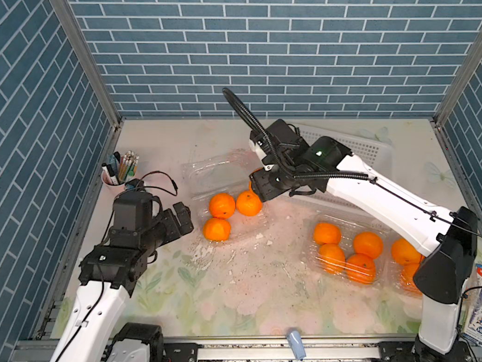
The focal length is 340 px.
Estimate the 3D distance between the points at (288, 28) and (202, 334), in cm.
84.0
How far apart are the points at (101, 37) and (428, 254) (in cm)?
101.8
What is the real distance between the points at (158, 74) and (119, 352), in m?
0.795
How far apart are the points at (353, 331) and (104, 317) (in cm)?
57.2
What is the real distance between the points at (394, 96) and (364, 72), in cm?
17.2
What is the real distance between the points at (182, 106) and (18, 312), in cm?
74.6
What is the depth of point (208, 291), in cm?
85.4
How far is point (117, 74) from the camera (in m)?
1.114
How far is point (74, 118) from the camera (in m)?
1.012
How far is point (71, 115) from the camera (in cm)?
100.0
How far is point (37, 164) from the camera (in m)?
0.845
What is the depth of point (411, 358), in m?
0.752
